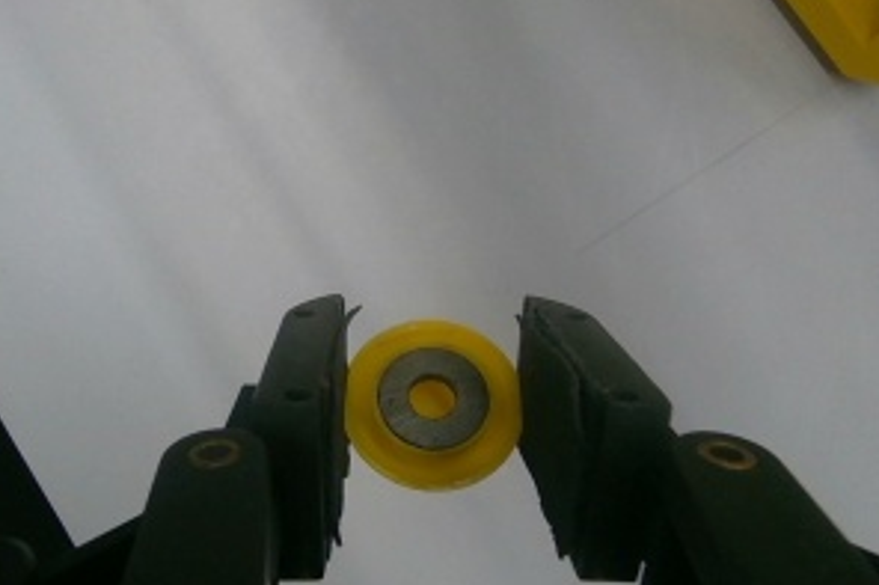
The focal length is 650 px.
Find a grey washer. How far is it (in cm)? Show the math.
Pixel: (429, 363)
Edges: (395, 361), (471, 437)
Span in the image = sqrt((471 - 395)^2 + (437 - 361)^2) = 107 px
Physical span: about 1.5 cm
Depth = focal length * physical span / span in the image = 650 * 1.5 / 107 = 9.1 cm
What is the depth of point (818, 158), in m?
0.235
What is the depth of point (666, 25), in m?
0.241
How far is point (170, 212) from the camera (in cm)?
23.9
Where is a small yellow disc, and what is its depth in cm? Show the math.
Pixel: (446, 464)
Edges: (433, 322), (433, 488)
Span in the image = 488 - 322 = 166 px
Physical span: about 2.4 cm
Depth = focal length * physical span / span in the image = 650 * 2.4 / 166 = 9.4 cm
